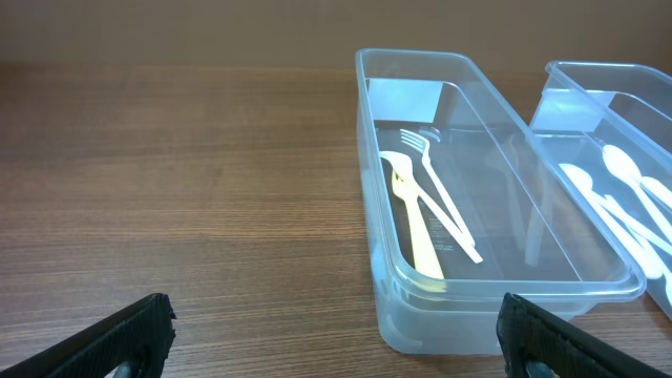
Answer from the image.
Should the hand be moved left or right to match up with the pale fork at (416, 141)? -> Right, as far as I can tell.
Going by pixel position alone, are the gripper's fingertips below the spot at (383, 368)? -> No.
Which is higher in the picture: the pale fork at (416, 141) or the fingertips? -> In the picture, the pale fork at (416, 141) appears higher than the fingertips.
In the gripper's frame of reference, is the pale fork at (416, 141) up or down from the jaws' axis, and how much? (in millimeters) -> The TCP, moving up or down in the gripper frame to center on the pale fork at (416, 141), needs to go 61 mm down.
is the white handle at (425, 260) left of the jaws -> no
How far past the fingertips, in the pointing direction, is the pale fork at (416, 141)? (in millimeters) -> About 340 mm, forward only.
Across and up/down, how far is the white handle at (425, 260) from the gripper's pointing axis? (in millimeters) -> You'd move 75 mm to the right and 106 mm down.
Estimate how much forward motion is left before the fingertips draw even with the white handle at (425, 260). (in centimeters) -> Looks like 15.8 cm.
